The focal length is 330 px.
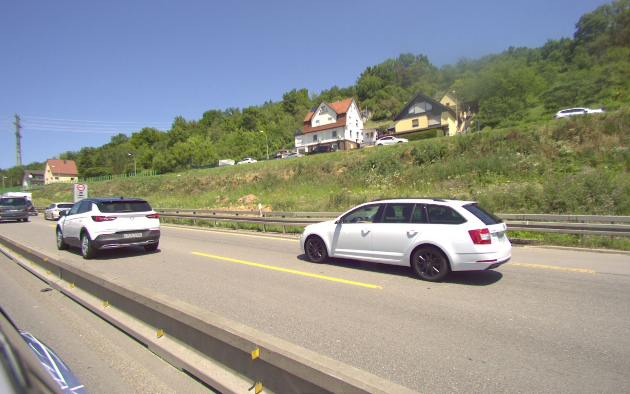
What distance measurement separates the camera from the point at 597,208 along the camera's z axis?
11.8 meters

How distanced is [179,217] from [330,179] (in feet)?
88.3

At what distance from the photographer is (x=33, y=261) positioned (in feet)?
23.0

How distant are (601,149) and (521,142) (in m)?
4.80

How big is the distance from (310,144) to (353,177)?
37.5 metres

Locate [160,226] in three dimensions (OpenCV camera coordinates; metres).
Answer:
(-3.60, 0.71, 7.90)

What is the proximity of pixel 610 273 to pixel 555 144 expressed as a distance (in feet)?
73.7

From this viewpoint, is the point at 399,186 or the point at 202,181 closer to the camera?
the point at 399,186

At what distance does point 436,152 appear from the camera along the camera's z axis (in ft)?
97.6

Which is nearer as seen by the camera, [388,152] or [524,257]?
[524,257]

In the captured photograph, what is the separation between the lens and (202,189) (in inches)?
1959

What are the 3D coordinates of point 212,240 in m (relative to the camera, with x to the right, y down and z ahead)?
(-3.67, 1.63, 12.34)

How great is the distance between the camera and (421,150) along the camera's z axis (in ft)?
103

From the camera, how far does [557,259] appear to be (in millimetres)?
4703

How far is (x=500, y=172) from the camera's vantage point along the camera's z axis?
23.7 meters

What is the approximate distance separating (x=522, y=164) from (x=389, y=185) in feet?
32.5

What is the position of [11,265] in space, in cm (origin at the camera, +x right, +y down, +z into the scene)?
(-721, 164, 792)

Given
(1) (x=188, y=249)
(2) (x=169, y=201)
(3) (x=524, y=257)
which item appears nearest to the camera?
(3) (x=524, y=257)

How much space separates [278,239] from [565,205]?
36.1ft

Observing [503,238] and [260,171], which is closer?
[503,238]

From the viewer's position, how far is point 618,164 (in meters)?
20.1

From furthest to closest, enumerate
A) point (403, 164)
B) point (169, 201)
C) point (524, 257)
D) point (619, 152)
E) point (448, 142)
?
point (169, 201), point (448, 142), point (403, 164), point (619, 152), point (524, 257)

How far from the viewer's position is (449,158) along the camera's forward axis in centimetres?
2864
